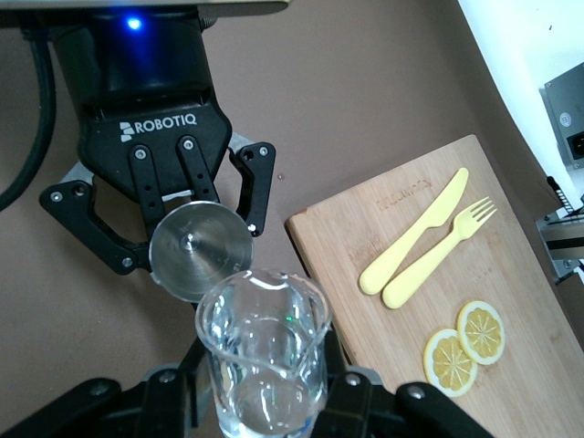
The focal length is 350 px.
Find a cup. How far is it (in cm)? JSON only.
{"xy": [262, 321], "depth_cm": 14.9}
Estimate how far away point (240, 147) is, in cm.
20.3
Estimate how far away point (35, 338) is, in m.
0.243
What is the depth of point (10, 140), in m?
0.261
